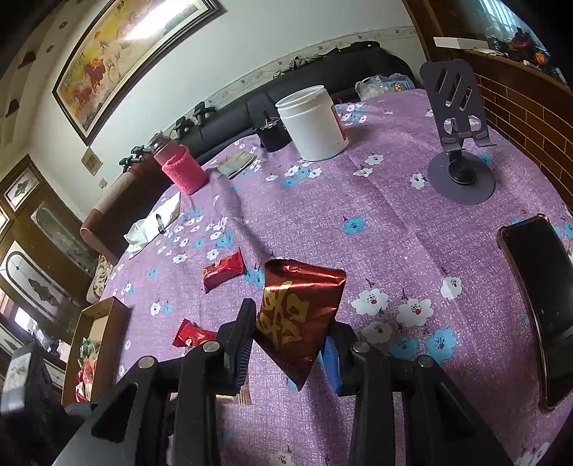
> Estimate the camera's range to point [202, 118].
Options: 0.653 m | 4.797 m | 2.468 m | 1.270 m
1.270 m
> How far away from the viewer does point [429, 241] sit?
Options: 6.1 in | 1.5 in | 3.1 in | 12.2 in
6.1 in
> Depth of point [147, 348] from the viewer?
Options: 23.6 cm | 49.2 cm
23.6 cm
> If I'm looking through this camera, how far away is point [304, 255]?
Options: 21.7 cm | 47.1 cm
21.7 cm
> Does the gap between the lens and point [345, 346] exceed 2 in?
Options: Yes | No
Yes
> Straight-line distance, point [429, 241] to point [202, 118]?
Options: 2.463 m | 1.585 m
1.585 m
